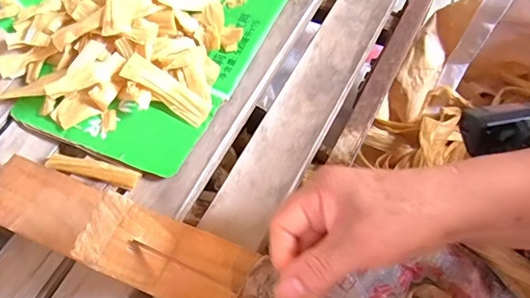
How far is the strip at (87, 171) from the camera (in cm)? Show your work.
Edge pixels: (48, 156), (138, 181)
Physical size ≈ 8.4 cm
Size in the image = √((138 - 48)² + (181 - 156)²) = 93 px
Focal length ≈ 440 px
Depth = focal length · physical size / size in the image = 440 · 8.4 / 93 = 39.7 cm
